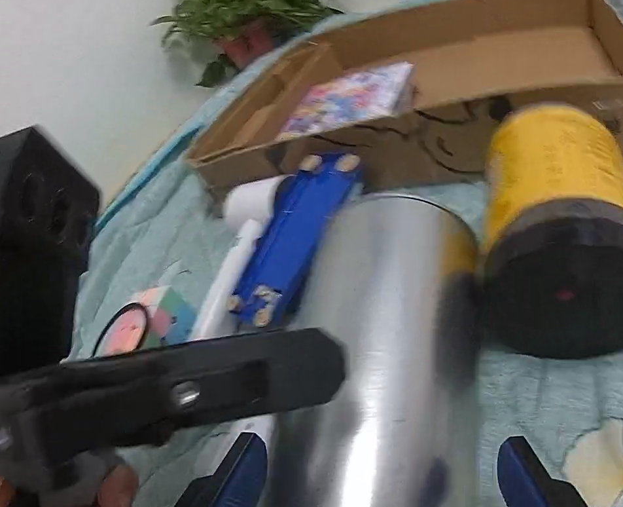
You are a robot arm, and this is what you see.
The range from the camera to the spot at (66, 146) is 31.0 in.
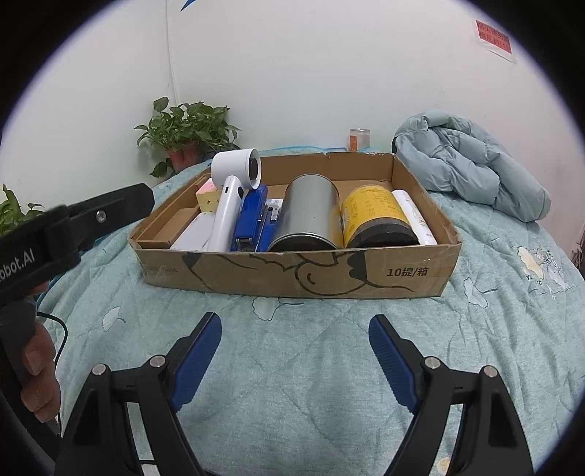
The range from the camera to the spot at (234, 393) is 6.6 in.
